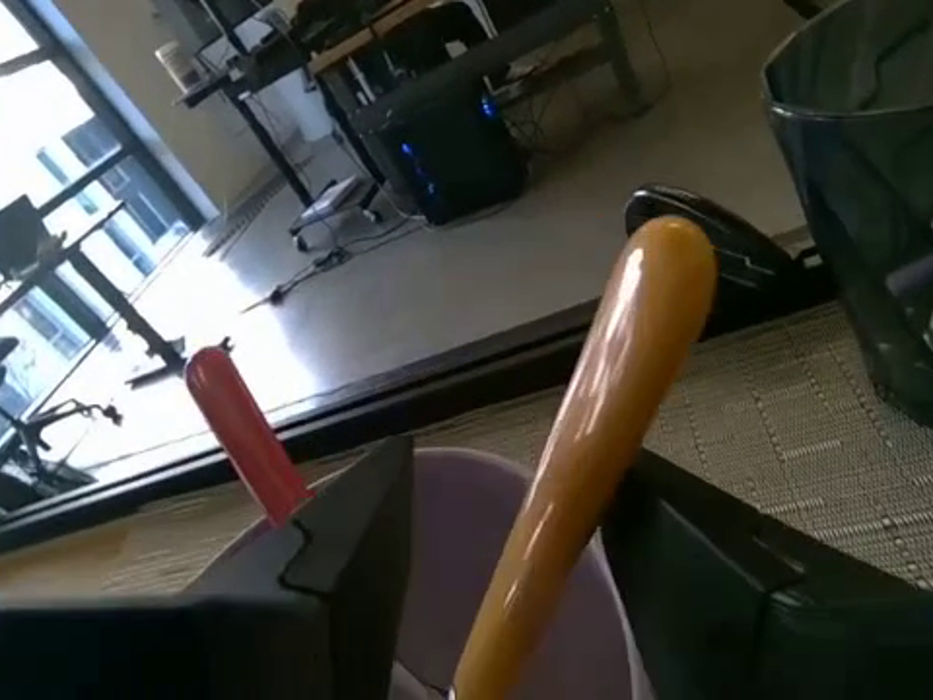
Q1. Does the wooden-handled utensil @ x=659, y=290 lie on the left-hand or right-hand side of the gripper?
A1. right

